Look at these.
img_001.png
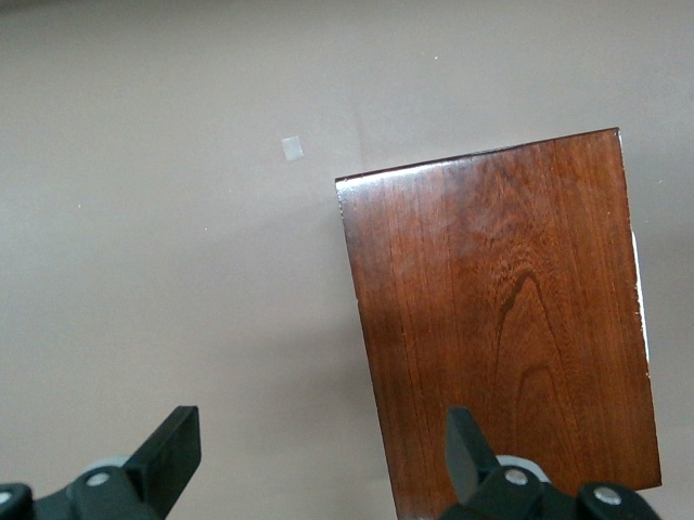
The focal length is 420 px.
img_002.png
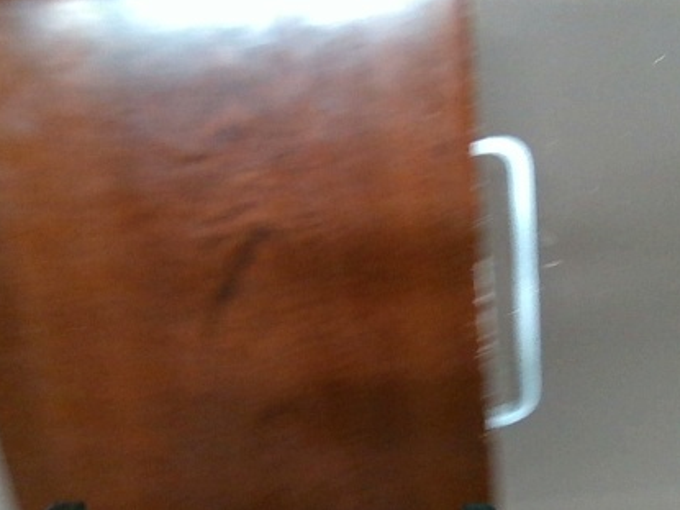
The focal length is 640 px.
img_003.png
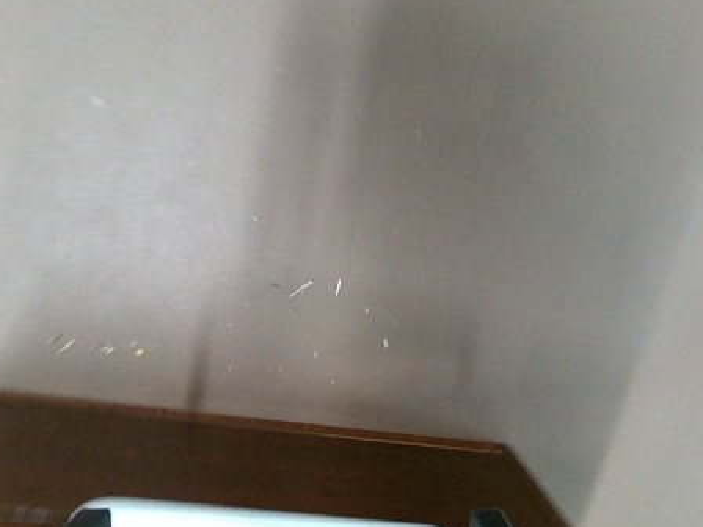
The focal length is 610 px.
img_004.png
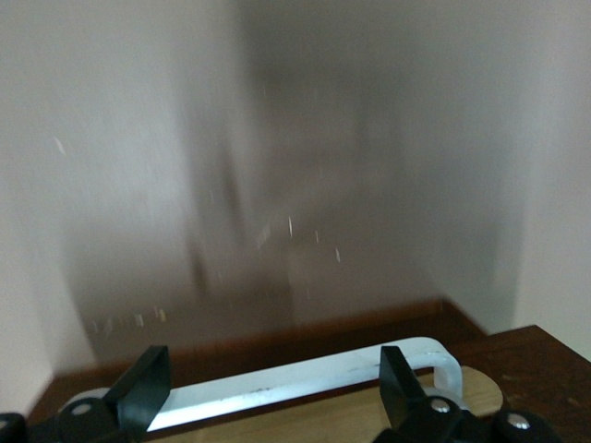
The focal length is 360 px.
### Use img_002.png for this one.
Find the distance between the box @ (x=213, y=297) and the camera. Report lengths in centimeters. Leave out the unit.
29.8

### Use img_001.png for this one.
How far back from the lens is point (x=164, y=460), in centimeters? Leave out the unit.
12.4

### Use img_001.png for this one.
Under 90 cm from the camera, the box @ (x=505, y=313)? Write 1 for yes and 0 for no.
1

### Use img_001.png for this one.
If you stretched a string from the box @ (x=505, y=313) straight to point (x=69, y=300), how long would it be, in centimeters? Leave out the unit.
59.2

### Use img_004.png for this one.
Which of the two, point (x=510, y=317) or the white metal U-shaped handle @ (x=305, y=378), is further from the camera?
point (x=510, y=317)

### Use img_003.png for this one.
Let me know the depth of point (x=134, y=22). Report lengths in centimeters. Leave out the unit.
31.8

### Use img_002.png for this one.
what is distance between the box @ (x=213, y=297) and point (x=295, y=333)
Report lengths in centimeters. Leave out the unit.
4.3

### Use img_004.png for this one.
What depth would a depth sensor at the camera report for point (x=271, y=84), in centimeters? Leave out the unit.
24.9

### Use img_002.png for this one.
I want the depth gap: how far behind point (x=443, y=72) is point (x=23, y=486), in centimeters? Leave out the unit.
4.5

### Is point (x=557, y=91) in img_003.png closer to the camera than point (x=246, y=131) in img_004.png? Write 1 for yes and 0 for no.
0

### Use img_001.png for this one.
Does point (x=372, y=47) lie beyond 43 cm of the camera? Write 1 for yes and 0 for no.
1

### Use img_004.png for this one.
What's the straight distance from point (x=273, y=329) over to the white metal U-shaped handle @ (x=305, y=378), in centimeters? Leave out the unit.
16.6

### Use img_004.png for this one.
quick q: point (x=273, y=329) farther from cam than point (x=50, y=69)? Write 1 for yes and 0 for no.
1

